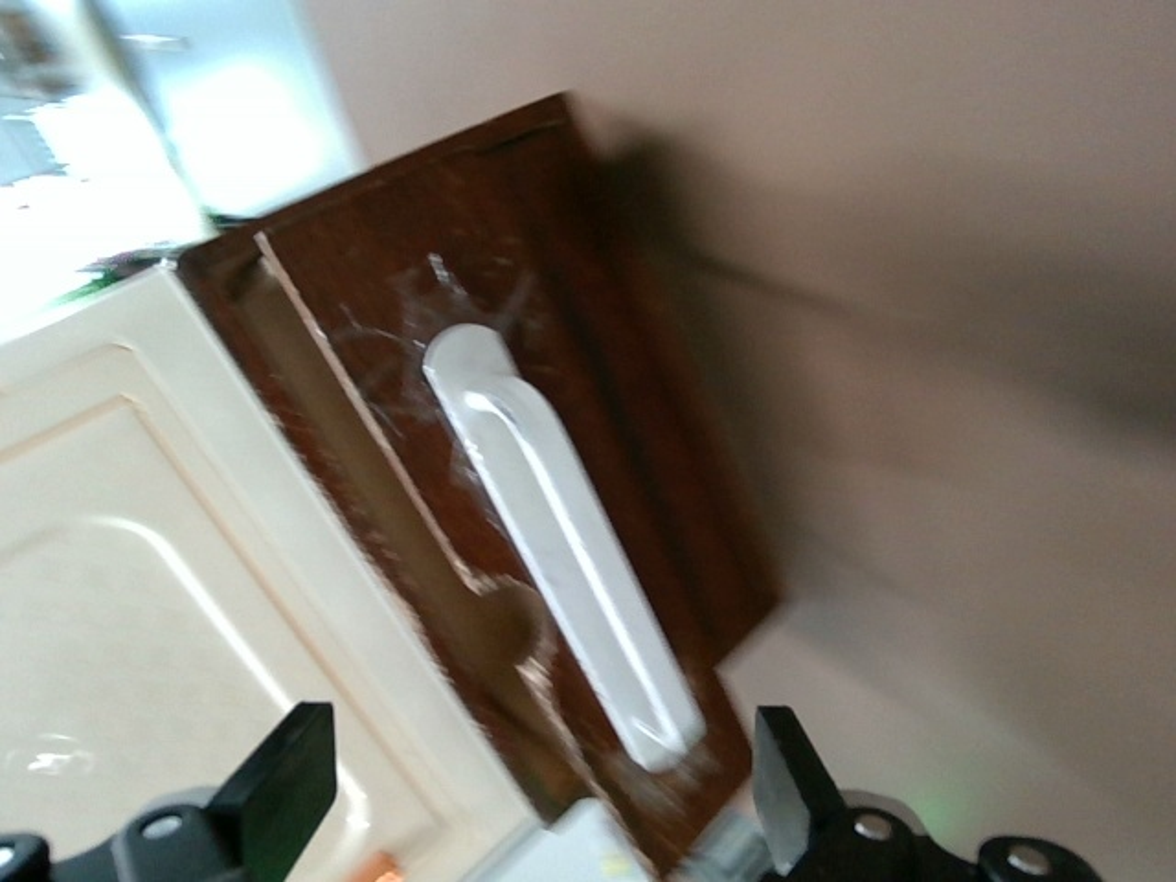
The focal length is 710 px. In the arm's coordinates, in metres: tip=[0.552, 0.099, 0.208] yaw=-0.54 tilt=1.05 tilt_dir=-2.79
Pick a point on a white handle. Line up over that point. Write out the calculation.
White handle: pixel (563, 542)
Going straight down, the gripper lands at: (997, 267)
Error right in the picture ≈ -0.063 m
Error up in the picture ≈ -0.084 m
Picture right, in the arm's axes = (cos(yaw), sin(yaw)) = (cos(-0.54), sin(-0.54)) = (0.858, -0.514)
Picture up, in the arm's axes = (-sin(yaw), cos(yaw)) = (0.514, 0.858)
Move = error right × picture right + error up × picture up = -0.063 × (0.858, -0.514) + (-0.084) × (0.514, 0.858) = (-0.097, -0.040) m
New position = tip + move = (0.552, 0.099) + (-0.097, -0.040) = (0.455, 0.059) m
Distance to move = √((-0.097)² + (-0.040)²) = 0.105 m
Lined up before moving (within 0.02 m)? 0.105 ≥ 0.02, so no
